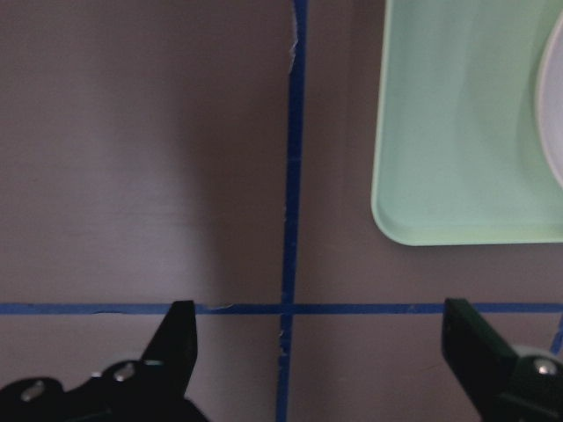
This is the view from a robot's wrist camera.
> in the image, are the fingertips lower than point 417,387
no
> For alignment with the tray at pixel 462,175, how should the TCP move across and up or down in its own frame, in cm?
right: 11.2 cm, up: 3.3 cm
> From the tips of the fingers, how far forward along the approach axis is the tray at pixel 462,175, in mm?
roughly 155 mm
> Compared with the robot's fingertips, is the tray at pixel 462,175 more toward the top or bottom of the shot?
top
